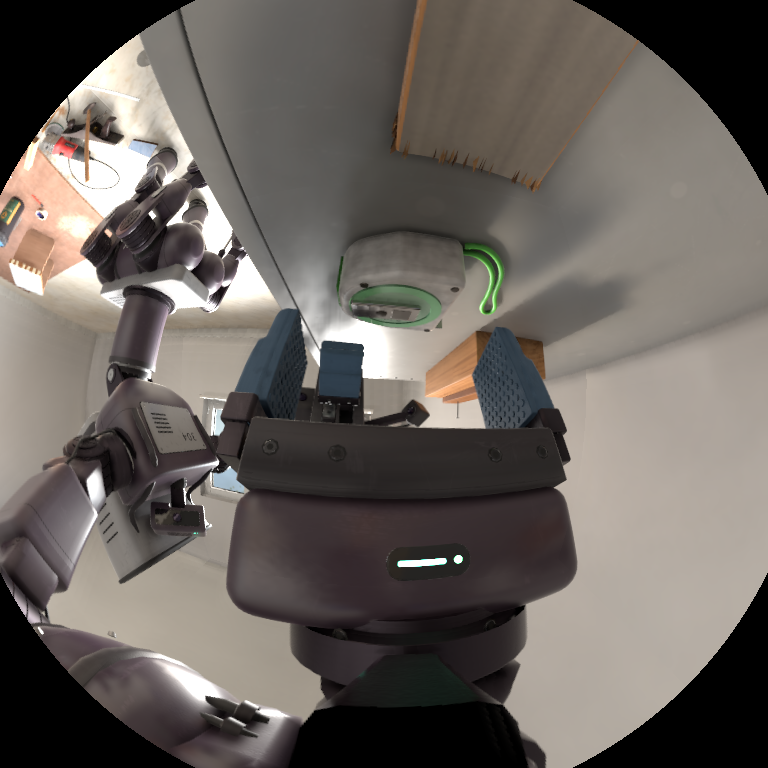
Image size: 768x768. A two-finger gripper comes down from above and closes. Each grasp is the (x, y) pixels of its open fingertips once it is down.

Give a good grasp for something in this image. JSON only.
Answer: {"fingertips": [[331, 277], [469, 239]]}

